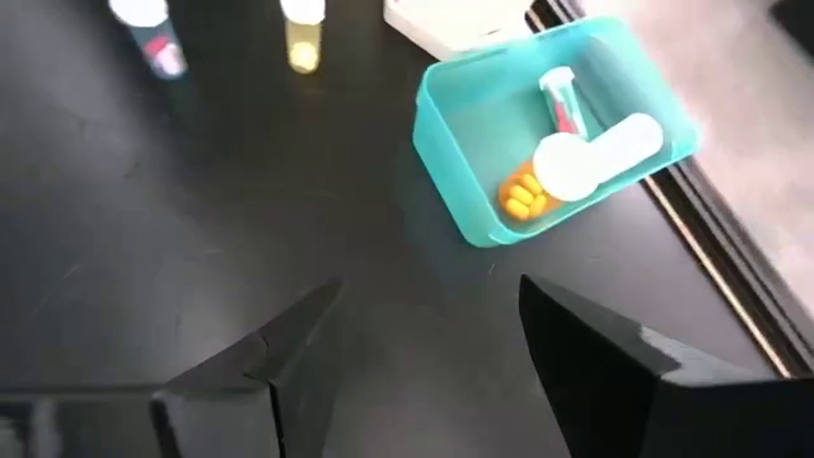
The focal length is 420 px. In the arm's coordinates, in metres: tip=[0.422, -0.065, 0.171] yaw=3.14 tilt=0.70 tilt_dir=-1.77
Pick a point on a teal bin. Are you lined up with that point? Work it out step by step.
Teal bin: pixel (485, 121)
Going straight down, the gripper lands at: (377, 336)
Gap right in the picture ~ 0.084 m
Gap up in the picture ~ 0.169 m
Picture right, in the arm's axes = (cos(yaw), sin(yaw)) = (cos(3.14), sin(3.14)) = (-1.000, 0.002)
Picture up, in the arm's axes = (-sin(yaw), cos(yaw)) = (-0.002, -1.000)
Move = gap right * picture right + gap up * picture up = 0.084 * (-1.000, 0.002) + 0.169 * (-0.002, -1.000) = (-0.084, -0.169) m
Goal = tip + move = (0.422, -0.065) + (-0.084, -0.169) = (0.338, -0.234) m
Distance to move = sqrt((-0.084)**2 + (-0.169)**2) = 0.189 m
Lined up (within 0.02 m)? 0.189 >= 0.02, so no
